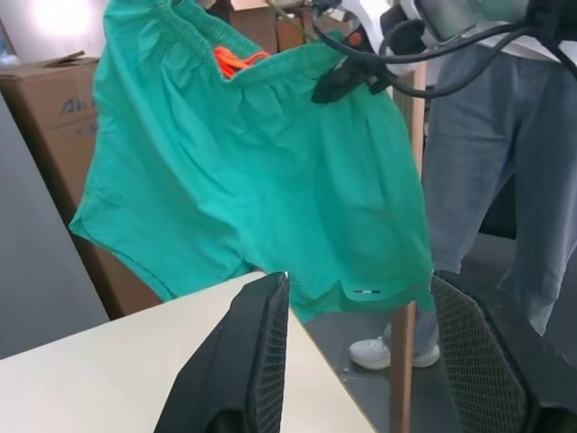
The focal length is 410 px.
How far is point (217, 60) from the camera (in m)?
0.418
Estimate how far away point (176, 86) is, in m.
0.433
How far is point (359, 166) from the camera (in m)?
0.445
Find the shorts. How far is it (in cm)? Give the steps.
Location: (258, 185)
Edges: (97, 129), (425, 214)
Size in pixels = sqrt((425 - 97)**2 + (214 - 129)**2) = 339 px
True size ~ 37.3 cm
Distance = focal length * true size / size in pixels = 410 * 37.3 / 339 = 45.1 cm
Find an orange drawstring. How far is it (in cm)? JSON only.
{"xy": [233, 57], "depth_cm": 42.9}
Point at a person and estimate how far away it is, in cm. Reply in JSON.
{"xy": [554, 164], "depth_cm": 74.7}
